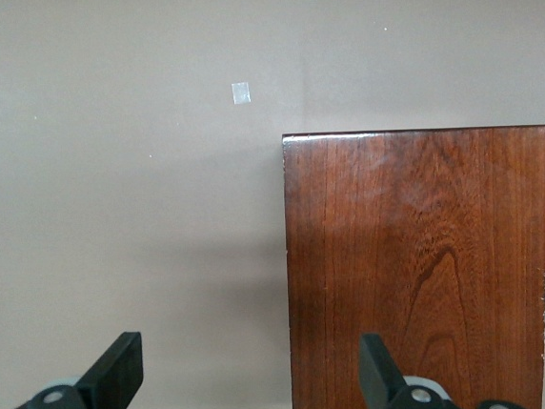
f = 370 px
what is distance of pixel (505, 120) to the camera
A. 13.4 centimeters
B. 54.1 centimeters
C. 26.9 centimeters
B
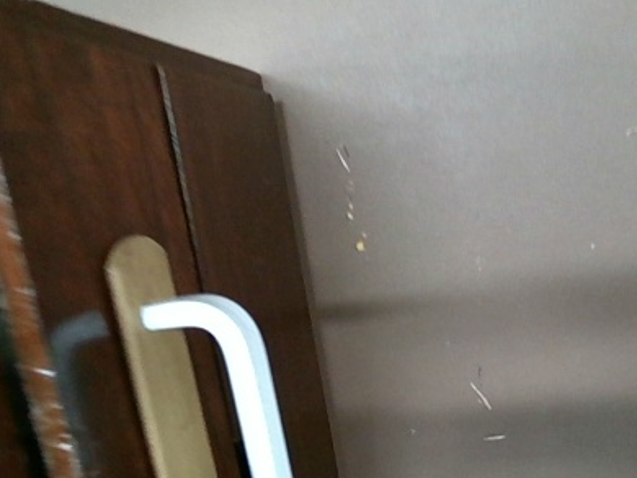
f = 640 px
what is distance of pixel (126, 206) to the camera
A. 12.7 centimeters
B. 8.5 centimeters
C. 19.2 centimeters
C
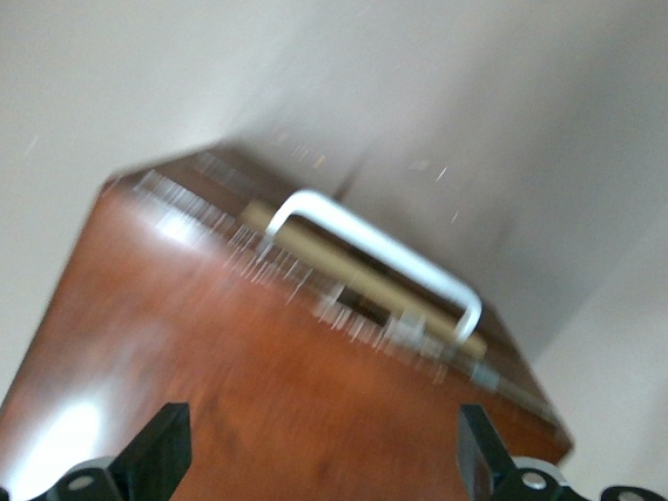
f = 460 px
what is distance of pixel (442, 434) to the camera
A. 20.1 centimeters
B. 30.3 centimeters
B
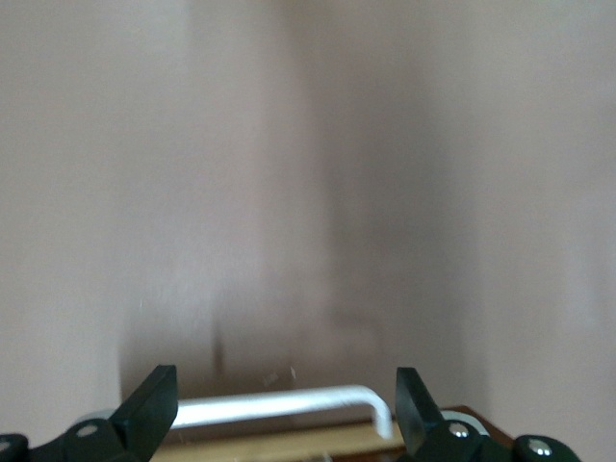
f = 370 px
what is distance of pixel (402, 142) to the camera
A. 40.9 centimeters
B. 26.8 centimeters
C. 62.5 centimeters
A
